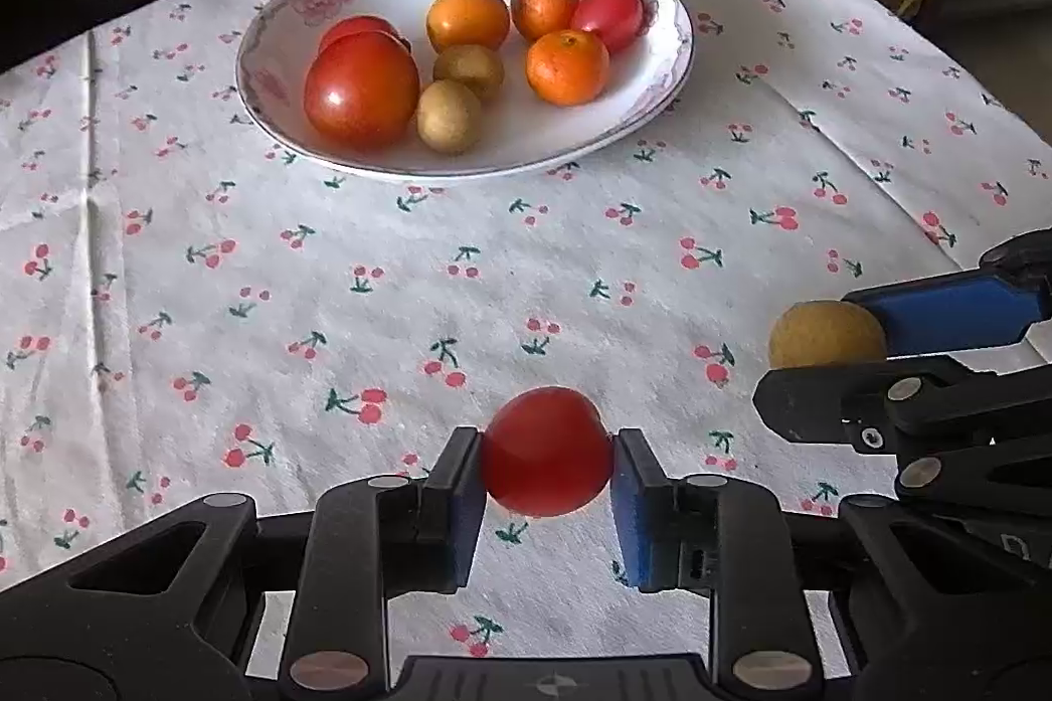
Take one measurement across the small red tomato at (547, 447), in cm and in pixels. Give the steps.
Actual size ≈ 2.6 cm
Endpoints: (547, 386), (547, 517)
Size in pixels = 517 - 386 = 131 px
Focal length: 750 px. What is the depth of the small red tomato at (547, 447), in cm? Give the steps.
Depth = focal length · actual size / size in pixels = 750 · 2.6 / 131 = 14.9 cm
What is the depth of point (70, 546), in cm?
17.6
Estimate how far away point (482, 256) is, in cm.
25.4
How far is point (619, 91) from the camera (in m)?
0.292
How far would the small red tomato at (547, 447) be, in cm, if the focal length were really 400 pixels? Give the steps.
Depth = focal length · actual size / size in pixels = 400 · 2.6 / 131 = 7.9 cm
